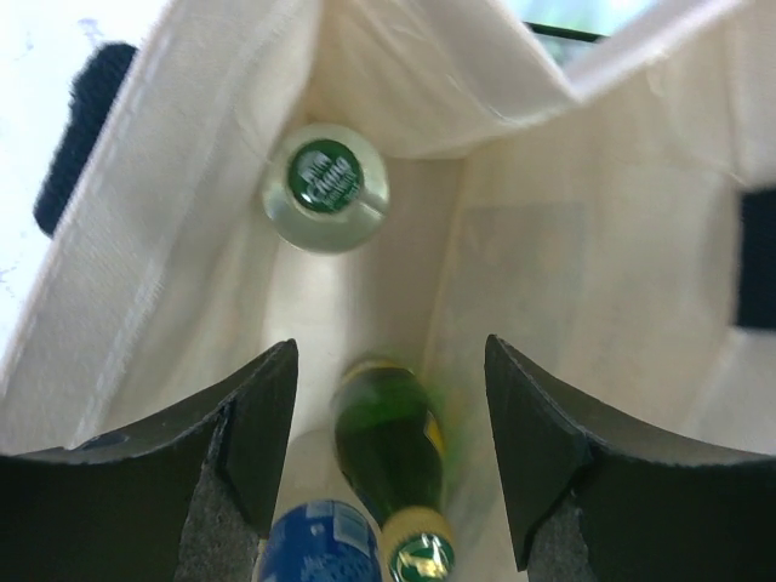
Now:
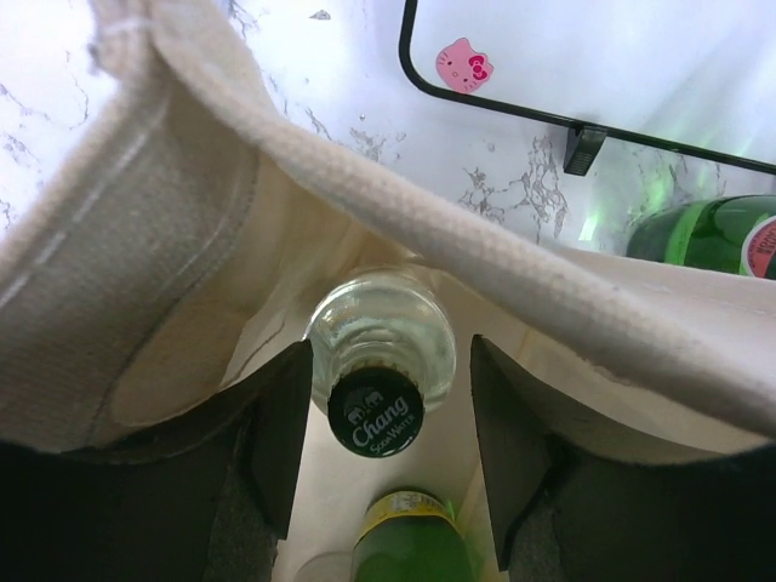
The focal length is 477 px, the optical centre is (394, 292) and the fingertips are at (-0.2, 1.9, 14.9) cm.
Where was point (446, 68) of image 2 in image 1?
out of view
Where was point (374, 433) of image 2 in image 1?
[325, 189]
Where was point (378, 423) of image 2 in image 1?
[326, 179]
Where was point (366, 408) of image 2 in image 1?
[315, 167]
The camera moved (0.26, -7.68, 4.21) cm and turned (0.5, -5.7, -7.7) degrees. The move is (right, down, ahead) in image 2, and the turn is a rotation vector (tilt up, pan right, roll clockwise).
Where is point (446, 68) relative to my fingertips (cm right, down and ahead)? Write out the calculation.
Same point in image 1: out of view, so can't triangulate
Depth ≈ 24.8 cm
Right of the camera ≈ 2.7 cm
Down from the camera ≈ -11.8 cm
From the fingertips = (right, down, depth) - fingertips = (2.7, -11.8, 24.8) - (-0.2, 1.9, 14.9) = (2.9, -13.7, 9.9) cm
Is that point where the fingertips would close? no
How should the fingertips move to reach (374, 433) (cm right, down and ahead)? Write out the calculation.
Same point in image 1: (325, 189)
Lens distortion: small
With the camera's turn undone = (325, 189) rotated by (-0.5, 5.7, 7.7) degrees = (387, 189)
Shift in y = 189 - 433 = -244 px
Pixels from centre = 189 - 292 = -103 px
Depth = (focal length * move down - pixels from centre * move ahead) / shift = (477 * (-7.68) - (-103) * 4.21) / (-244) = (-3663.36 - (-433.63)) / (-244) = -3229.73 / (-244) = 13.2 cm
Right of the camera = (x - centre x) * depth / focal length = (374 - 394) * 13.2 / 477 = -0.6 cm
Down from the camera = (y - centre y) * depth / focal length = (433 - 292) * 13.2 / 477 = 3.9 cm
From the fingertips = (right, down, depth) - fingertips = (-0.6, 3.9, 13.2) - (-0.2, 1.9, 14.9) = (-0.4, 2.0, -1.7) cm
Is that point where the fingertips would close? maybe
